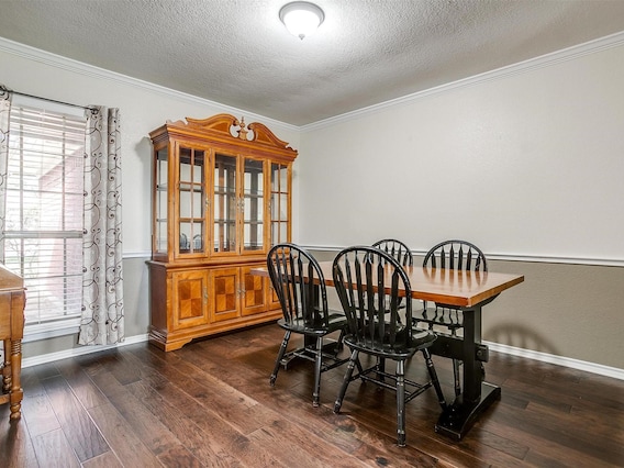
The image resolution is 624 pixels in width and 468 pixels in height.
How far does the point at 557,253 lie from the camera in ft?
8.76

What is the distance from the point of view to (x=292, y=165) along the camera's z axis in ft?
14.6

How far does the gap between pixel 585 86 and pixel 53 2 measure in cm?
365

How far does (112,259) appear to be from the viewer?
9.81 feet

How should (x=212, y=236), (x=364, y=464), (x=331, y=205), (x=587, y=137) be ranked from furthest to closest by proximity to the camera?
(x=331, y=205), (x=212, y=236), (x=587, y=137), (x=364, y=464)

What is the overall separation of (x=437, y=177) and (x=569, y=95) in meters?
1.18

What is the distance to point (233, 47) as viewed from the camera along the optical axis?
2650mm

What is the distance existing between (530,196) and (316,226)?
96.3 inches

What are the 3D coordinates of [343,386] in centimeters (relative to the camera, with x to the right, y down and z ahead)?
(18, 86, 197)

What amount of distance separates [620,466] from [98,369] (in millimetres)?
3160

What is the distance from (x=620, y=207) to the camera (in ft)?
7.87

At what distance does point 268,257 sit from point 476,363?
1.41 meters

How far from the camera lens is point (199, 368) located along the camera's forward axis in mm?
2667

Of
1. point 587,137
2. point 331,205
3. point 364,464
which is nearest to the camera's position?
point 364,464

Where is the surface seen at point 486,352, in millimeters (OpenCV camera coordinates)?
(1003, 679, 1969)

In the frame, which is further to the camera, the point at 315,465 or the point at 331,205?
the point at 331,205

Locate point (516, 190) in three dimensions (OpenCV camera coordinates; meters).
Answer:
(1.72, -0.36, 2.87)

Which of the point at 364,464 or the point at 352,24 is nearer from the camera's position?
the point at 364,464

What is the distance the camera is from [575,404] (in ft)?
6.63

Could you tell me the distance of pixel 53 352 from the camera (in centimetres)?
285

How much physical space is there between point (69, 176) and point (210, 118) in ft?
4.18

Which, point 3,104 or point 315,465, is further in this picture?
point 3,104

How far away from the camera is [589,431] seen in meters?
1.75
